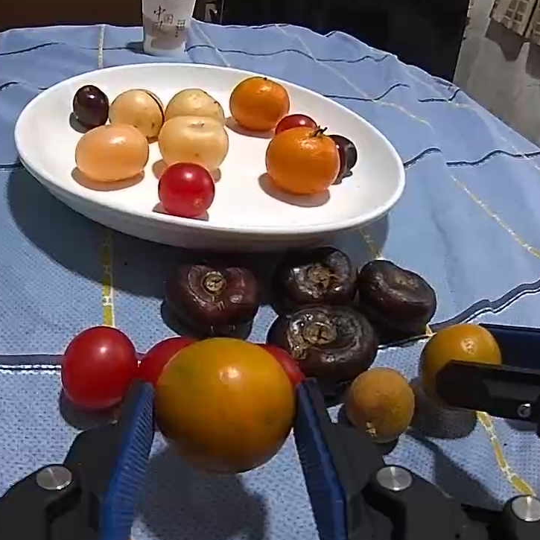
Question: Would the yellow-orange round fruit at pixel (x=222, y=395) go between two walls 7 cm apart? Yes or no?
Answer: yes

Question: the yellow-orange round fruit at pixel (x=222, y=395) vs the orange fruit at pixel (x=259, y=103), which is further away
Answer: orange fruit

